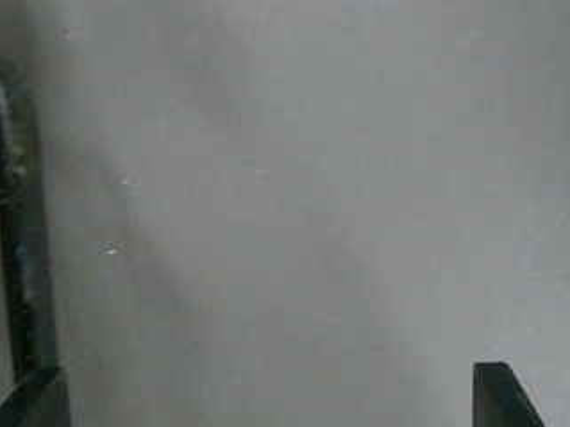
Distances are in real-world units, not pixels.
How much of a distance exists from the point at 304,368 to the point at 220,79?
0.446 ft

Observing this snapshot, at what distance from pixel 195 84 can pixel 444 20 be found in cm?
10.9

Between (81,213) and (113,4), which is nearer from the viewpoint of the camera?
(113,4)

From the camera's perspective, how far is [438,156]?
0.981 ft

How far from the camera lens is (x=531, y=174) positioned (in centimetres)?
30.0

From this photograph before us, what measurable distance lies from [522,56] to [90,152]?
0.626 ft

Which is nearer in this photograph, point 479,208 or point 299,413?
point 479,208

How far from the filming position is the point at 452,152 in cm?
29.8

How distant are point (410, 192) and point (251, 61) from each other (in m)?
0.089

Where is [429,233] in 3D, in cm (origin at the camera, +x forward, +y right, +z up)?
(30.7, 6.4, -0.8)

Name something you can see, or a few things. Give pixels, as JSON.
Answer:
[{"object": "black wire handle", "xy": [9, 177]}]

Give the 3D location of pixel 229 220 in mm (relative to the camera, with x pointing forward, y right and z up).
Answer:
(308, -24, -3)

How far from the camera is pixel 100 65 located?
0.961 ft

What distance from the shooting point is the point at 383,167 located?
301 millimetres

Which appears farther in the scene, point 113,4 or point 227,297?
point 227,297

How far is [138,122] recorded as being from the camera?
0.979 feet

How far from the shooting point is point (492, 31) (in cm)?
28.6

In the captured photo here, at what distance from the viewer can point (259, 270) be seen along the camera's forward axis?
12.31 inches
